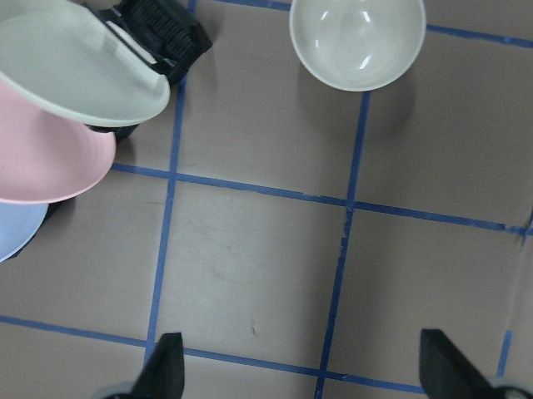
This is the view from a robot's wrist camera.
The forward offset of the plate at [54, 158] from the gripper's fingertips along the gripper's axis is 306 mm.
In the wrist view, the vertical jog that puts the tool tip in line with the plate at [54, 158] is 74 mm up.
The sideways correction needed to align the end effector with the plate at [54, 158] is 269 mm left.
